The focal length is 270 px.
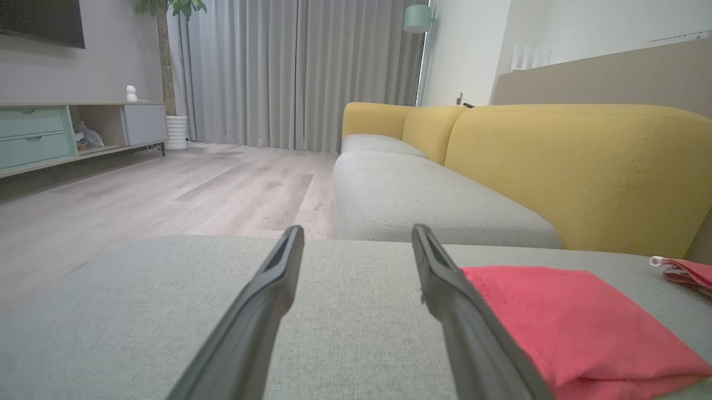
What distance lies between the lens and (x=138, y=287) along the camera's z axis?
0.29 m

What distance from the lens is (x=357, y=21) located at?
316.6cm

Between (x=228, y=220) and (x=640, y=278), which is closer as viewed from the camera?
(x=640, y=278)

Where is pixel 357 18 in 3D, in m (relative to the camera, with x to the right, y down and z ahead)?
(0.019, -2.299, 3.150)

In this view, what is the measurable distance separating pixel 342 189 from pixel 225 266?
0.74 meters

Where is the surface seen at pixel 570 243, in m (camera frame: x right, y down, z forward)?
(0.587, 0.084, 0.726)

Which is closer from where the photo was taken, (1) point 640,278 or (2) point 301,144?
(1) point 640,278

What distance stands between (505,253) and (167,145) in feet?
10.66

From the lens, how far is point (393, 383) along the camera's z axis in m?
0.21

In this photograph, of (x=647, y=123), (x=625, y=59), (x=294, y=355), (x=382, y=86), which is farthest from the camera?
(x=382, y=86)

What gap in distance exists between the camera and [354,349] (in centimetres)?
23.3

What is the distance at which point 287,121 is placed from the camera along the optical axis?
3.50 m

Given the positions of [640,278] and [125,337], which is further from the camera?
[640,278]

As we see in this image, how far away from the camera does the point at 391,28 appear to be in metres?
3.20

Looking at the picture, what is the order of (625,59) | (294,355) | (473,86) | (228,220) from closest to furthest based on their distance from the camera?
(294,355)
(625,59)
(228,220)
(473,86)

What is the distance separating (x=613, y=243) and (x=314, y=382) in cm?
80.6

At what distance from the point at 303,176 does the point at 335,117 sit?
152.6cm

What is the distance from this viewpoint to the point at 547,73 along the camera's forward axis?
126.8cm

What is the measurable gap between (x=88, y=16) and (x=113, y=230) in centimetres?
202.1

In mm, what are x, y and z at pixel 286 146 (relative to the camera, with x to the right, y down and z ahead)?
(-924, -878, 3602)

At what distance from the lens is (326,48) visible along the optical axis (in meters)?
3.25

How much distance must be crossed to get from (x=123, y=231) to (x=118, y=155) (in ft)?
5.83

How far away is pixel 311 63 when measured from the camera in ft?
10.80
